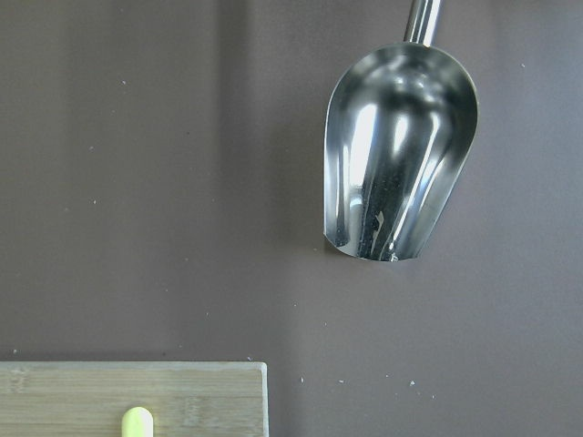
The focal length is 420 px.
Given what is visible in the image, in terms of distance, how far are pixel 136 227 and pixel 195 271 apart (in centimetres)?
5.8

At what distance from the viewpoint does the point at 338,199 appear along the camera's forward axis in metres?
0.29

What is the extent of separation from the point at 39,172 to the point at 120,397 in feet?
0.61

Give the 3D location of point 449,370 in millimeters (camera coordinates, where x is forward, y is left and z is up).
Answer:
(309, -115, -112)

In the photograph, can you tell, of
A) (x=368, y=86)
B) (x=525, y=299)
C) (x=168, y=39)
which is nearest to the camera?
(x=368, y=86)

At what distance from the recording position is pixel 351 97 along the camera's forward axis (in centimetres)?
28.3

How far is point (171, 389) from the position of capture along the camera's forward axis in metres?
0.31

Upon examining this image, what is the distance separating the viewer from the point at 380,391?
312 millimetres

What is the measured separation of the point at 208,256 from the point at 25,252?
0.15 metres

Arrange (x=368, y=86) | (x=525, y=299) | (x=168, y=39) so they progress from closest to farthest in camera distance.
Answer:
(x=368, y=86) → (x=525, y=299) → (x=168, y=39)

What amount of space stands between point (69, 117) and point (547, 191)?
36.7cm

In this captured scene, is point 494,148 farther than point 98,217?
No

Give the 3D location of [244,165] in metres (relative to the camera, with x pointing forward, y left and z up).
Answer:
(0.322, 0.037, 0.040)

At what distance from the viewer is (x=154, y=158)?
327 millimetres

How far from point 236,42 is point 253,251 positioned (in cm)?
16.1

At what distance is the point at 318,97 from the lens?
31.8 cm

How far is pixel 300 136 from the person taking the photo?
31.9 cm

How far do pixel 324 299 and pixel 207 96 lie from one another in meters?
0.18

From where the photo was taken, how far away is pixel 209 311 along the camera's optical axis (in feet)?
1.06

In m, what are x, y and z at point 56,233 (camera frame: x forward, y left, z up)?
(0.332, 0.186, -0.013)

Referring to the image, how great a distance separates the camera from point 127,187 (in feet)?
1.08

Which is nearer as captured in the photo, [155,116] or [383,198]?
[383,198]
